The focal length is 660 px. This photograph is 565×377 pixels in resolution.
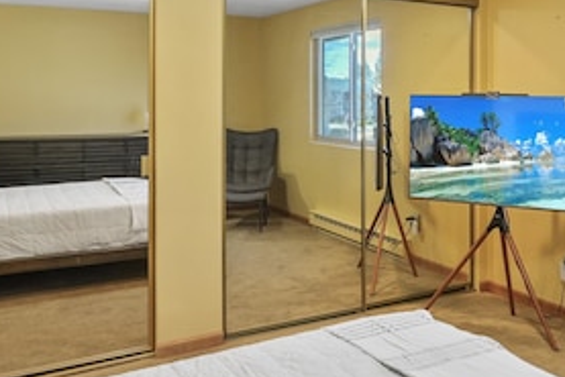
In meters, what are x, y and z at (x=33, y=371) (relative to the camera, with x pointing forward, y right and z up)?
(3.71, -1.21, -0.90)

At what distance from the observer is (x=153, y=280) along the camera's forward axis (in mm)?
3841

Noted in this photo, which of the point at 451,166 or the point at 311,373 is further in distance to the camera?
the point at 451,166

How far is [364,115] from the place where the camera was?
4343 mm

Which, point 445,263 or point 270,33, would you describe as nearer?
point 270,33

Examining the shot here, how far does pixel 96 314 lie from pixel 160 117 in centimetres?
115

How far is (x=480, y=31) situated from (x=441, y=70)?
1.45 feet

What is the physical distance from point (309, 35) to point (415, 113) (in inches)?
33.3

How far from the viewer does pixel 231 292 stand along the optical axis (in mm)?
4115

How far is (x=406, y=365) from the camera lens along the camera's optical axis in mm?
2079

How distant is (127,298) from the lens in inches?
155

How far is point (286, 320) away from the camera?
4.23 meters

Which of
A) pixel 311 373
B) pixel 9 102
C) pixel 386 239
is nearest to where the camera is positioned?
pixel 311 373

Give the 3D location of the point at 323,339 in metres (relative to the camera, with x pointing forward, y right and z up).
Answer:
(2.40, 0.16, -0.53)

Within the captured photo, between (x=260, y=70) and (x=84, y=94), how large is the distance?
985mm

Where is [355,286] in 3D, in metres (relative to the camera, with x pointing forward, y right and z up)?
(4.52, 0.52, -0.66)

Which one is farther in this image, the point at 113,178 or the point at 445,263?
the point at 445,263

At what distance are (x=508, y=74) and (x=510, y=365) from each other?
2.92 metres

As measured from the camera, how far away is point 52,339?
388 centimetres

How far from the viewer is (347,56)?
4.24m

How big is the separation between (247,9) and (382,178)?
55.6 inches

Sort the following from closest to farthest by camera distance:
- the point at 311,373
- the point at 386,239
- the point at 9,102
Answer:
the point at 311,373 < the point at 9,102 < the point at 386,239

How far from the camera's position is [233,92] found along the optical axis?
3.93m
